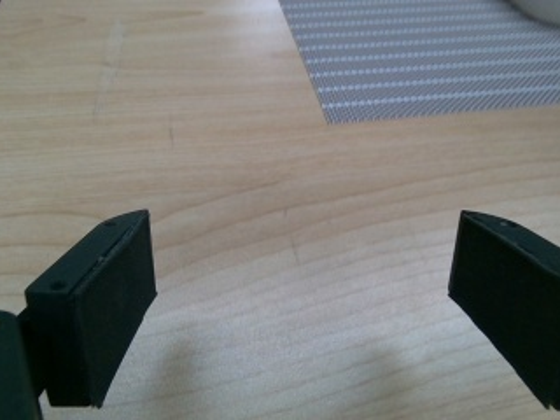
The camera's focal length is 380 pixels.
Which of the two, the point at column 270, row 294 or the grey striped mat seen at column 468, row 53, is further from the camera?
My answer is the grey striped mat seen at column 468, row 53.

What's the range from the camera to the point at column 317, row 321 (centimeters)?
It's about 12.4cm away.

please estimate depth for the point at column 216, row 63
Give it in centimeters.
It's roughly 20.4cm from the lens.

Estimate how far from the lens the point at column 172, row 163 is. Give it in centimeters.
Somewhere near 16.0cm.

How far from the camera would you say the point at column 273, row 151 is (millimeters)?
It's about 167mm away.

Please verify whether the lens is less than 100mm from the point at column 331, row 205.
No

